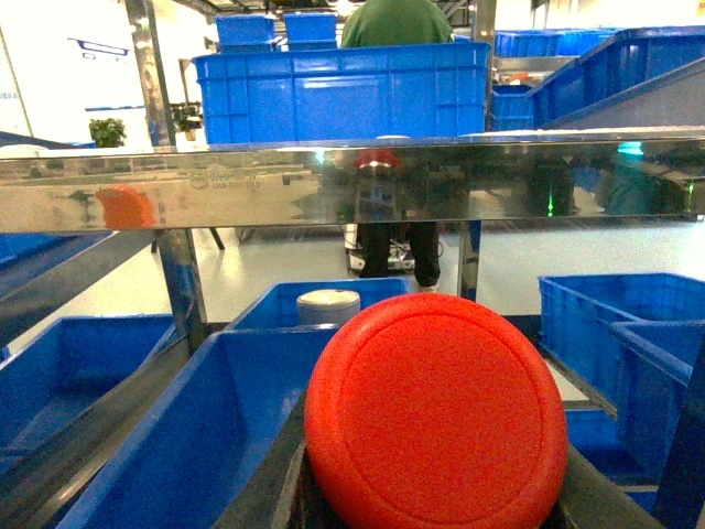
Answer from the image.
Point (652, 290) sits 1078 millimeters from the camera.
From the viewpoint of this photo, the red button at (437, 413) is 64 millimeters away.
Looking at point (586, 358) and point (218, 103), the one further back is point (586, 358).
